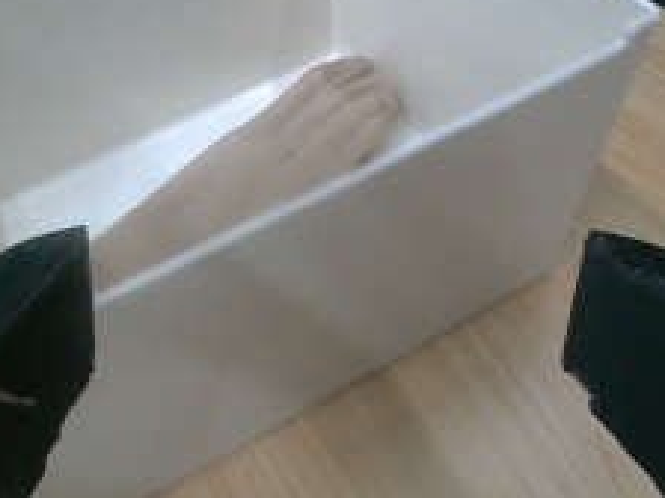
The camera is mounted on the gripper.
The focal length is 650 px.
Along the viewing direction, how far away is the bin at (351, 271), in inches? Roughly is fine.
9 in
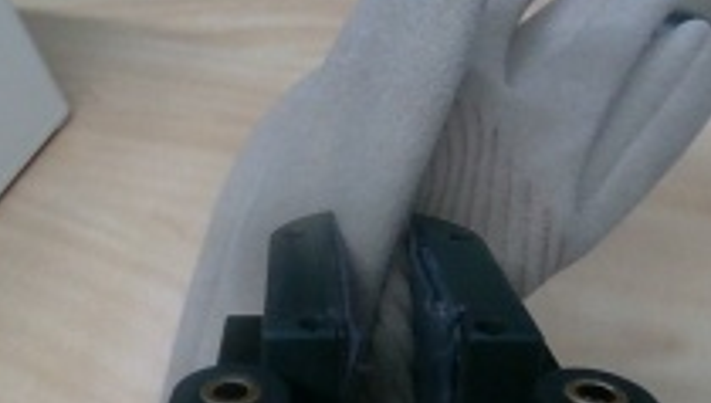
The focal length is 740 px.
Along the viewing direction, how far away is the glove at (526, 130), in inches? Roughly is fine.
6 in
